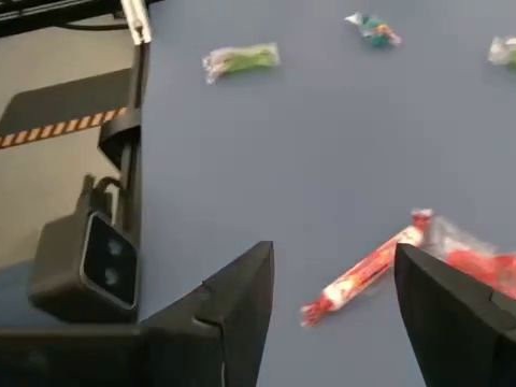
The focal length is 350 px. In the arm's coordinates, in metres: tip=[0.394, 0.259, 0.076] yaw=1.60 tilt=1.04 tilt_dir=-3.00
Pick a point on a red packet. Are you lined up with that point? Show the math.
Red packet: at (507, 273)
Where the gripper would land, going straight down: (359, 332)
Gap right in the image ≈ 0.077 m
Gap up in the image ≈ 0.024 m
Image right, in the arm's axes = (cos(yaw), sin(yaw)) = (cos(1.60), sin(1.60)) = (-0.029, 1.000)
Image up, in the arm's axes = (-sin(yaw), cos(yaw)) = (-1.000, -0.029)
Move = gap right × image right + gap up × image up = 0.077 × (-0.029, 1.000) + 0.024 × (-1.000, -0.029) = (-0.026, 0.076) m
Target = tip + move = (0.394, 0.259) + (-0.026, 0.076) = (0.368, 0.335) m
Distance to move = √((-0.026)² + 0.076²) = 0.080 m
Lined up (within 0.02 m)? 0.080 ≥ 0.02, so no
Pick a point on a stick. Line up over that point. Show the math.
Stick: at (362, 270)
Where the gripper would land, going straight down: (359, 332)
Gap right in the image ≈ 0.005 m
Gap up in the image ≈ 0.028 m
Image right, in the arm's axes = (cos(yaw), sin(yaw)) = (cos(1.60), sin(1.60)) = (-0.029, 1.000)
Image up, in the arm's axes = (-sin(yaw), cos(yaw)) = (-1.000, -0.029)
Move = gap right × image right + gap up × image up = 0.005 × (-0.029, 1.000) + 0.028 × (-1.000, -0.029) = (-0.028, 0.004) m
Target = tip + move = (0.394, 0.259) + (-0.028, 0.004) = (0.366, 0.263) m
Distance to move = √((-0.028)² + 0.004²) = 0.028 m
Lined up before the move (within 0.02 m)? 0.028 ≥ 0.02, so no
